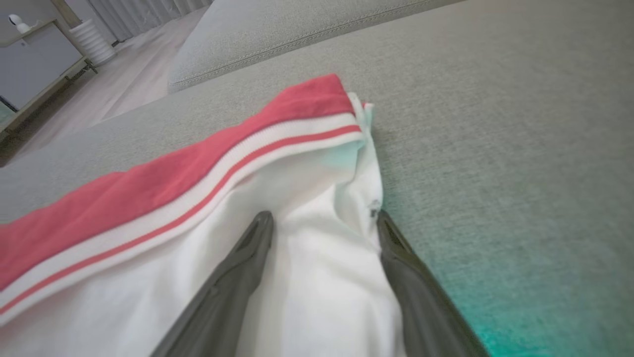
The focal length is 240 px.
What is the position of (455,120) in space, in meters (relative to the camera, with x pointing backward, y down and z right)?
(-0.117, -0.038, 0.067)

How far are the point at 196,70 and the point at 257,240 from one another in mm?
432

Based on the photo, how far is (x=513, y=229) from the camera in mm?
82

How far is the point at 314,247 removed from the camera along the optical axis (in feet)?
0.29

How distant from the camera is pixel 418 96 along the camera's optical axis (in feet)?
0.44

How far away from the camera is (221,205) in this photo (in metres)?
0.09

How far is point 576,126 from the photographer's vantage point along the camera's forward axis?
3.90 inches

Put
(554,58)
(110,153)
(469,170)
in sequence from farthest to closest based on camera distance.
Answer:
(110,153)
(554,58)
(469,170)

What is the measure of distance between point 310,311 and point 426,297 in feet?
0.12

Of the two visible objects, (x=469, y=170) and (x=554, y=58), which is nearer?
(x=469, y=170)

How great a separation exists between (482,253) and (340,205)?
51mm

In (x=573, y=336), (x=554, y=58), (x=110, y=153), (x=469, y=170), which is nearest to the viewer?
(x=573, y=336)

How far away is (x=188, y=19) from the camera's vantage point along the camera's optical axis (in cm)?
249.8

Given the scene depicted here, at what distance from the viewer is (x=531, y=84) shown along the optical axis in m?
0.12

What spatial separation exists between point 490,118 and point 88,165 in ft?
0.90

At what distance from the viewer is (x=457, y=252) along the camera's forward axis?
0.08 metres

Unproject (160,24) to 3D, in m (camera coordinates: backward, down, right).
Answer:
(-2.848, -2.098, -1.891)

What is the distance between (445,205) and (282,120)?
7.3 cm

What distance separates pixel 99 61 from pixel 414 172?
345.6 centimetres

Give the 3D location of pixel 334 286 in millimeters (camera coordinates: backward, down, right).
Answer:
(-80, 29, 5)

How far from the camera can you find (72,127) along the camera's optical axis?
1.46m

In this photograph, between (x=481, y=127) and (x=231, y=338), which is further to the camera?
(x=481, y=127)

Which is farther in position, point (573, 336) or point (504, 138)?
point (504, 138)
